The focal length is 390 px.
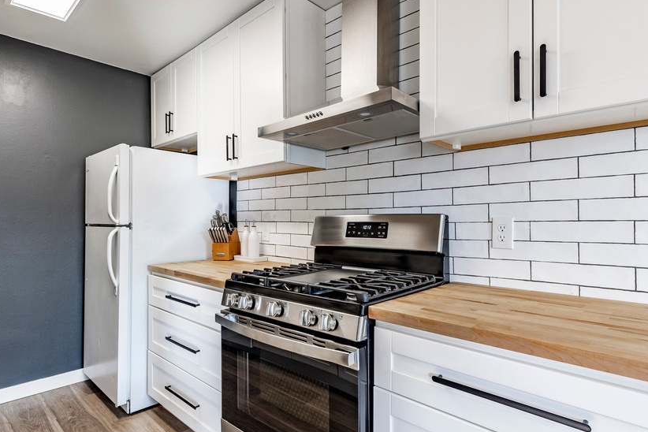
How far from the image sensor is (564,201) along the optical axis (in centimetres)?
144

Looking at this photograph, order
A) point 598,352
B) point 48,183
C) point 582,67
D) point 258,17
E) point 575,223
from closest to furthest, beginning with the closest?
point 598,352 → point 582,67 → point 575,223 → point 258,17 → point 48,183

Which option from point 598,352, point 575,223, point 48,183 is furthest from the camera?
point 48,183

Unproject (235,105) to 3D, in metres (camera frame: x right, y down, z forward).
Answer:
(-0.54, -0.68, 2.36)

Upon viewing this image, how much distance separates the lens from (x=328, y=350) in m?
1.28

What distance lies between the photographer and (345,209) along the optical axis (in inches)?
86.5

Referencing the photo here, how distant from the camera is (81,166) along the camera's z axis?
2.98 m

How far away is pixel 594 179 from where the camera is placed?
1.38m

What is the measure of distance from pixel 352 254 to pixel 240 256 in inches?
42.0

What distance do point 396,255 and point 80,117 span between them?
105 inches

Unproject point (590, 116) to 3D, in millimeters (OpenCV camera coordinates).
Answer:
(813, -305, 1182)

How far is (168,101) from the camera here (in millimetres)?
3068

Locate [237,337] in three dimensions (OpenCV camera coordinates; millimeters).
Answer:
(-375, 528, 1671)

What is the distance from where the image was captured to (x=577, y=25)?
112cm

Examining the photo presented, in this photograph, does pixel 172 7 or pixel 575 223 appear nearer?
pixel 575 223

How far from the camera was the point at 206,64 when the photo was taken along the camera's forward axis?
2629 mm

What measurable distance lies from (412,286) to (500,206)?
52 cm

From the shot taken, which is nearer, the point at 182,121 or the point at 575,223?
the point at 575,223

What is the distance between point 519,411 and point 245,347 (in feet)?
3.51

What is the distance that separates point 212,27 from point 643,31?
7.51 feet

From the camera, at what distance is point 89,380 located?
294 cm

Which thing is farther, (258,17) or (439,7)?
(258,17)

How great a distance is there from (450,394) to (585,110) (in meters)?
0.89
